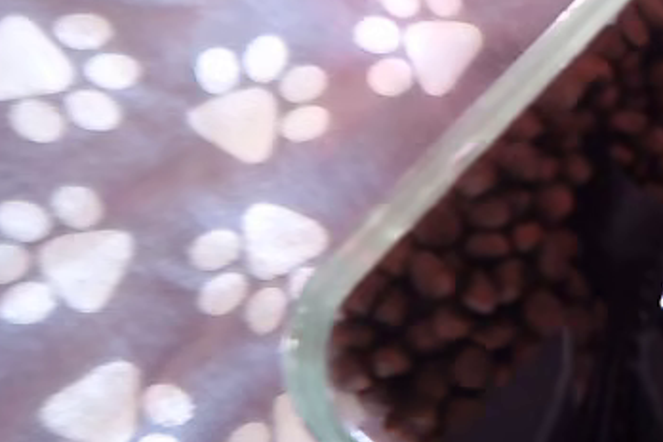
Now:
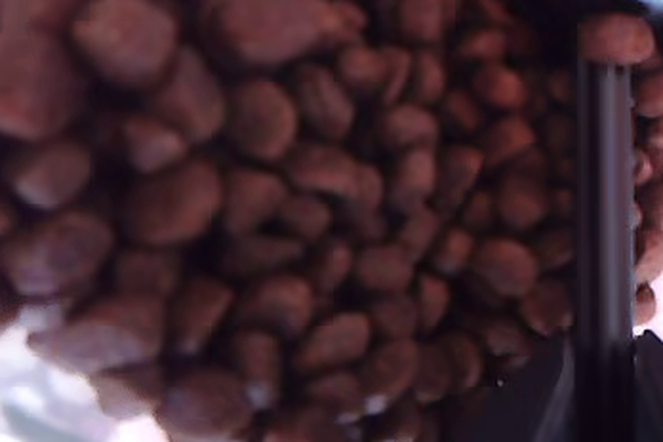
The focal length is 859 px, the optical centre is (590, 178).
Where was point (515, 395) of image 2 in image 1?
on the gripper
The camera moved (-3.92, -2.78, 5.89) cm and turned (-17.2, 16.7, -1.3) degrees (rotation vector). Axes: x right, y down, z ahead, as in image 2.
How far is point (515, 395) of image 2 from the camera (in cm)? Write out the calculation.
In image 1: it moves with the camera, so can't triangulate
Depth by eye ≈ 10.7 cm
